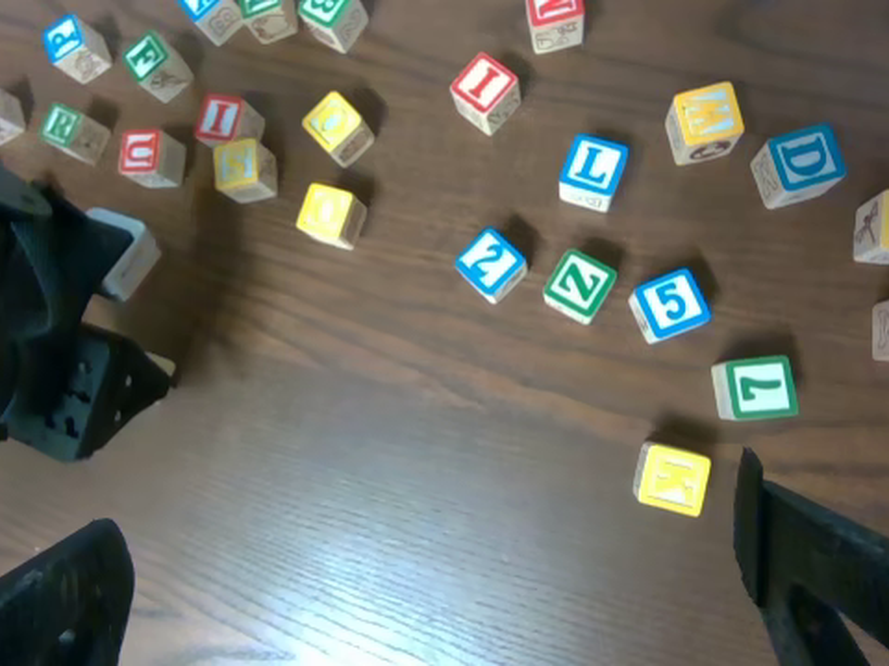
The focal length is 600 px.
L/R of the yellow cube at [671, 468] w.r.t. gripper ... Right.
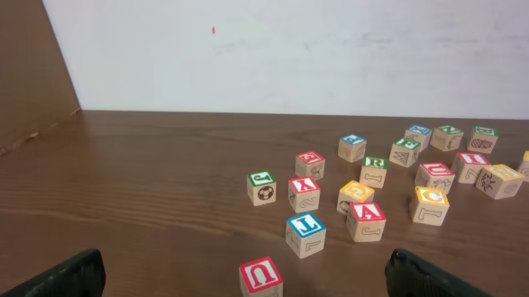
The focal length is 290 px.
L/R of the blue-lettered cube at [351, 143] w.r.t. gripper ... Right.
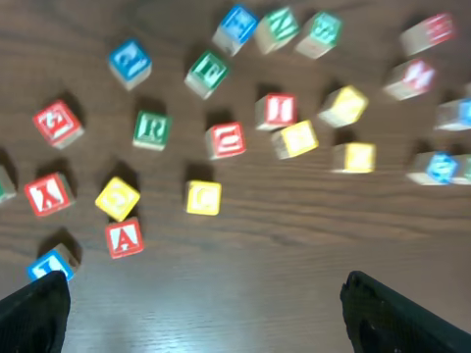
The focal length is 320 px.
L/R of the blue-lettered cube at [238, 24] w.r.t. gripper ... Right.
